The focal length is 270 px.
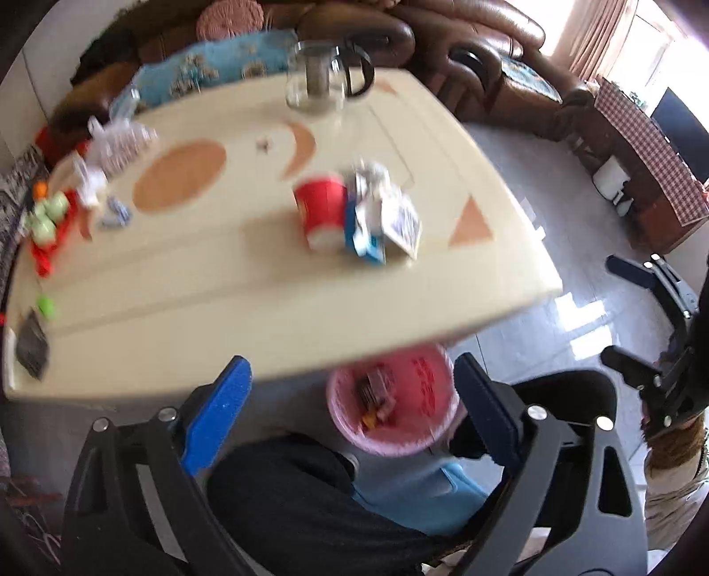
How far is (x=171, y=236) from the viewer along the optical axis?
35.9 cm

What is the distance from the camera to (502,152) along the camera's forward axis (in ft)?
4.296

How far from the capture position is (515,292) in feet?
1.234

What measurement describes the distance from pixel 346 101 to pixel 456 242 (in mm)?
438

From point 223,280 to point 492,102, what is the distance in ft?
5.455

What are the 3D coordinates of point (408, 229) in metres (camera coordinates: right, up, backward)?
(0.073, 0.075, -0.360)

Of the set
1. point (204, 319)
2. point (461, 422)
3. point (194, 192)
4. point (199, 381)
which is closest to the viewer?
point (199, 381)

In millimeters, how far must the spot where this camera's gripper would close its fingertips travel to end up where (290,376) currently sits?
208

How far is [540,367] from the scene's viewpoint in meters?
0.810

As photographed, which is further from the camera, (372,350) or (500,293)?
(500,293)

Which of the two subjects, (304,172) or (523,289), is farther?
(304,172)

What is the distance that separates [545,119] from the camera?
1.275 metres

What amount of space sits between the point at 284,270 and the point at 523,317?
0.917 m

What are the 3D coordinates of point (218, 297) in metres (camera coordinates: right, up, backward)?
(-0.181, -0.017, -0.329)

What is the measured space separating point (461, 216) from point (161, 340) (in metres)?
0.498

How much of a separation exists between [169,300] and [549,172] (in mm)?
1972

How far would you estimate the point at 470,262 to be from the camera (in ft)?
1.274

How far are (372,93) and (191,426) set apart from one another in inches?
29.50

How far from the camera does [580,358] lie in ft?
2.732

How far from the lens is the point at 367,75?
46.4 centimetres

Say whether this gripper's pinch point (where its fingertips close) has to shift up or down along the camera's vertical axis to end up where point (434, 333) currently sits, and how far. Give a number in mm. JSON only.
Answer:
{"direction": "down", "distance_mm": 29}

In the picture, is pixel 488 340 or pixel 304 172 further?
pixel 488 340

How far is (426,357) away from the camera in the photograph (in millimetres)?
574

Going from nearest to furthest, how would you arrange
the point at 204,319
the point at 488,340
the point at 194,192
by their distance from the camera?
the point at 204,319
the point at 194,192
the point at 488,340

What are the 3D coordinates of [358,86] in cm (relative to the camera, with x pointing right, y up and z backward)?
(1.0, 52.7, -58.7)

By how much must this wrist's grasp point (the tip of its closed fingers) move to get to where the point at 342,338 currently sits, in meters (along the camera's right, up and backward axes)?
(-0.014, -0.031, -0.195)

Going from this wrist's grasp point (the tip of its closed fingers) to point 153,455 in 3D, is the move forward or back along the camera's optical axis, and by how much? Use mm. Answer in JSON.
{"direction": "back", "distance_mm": 82}
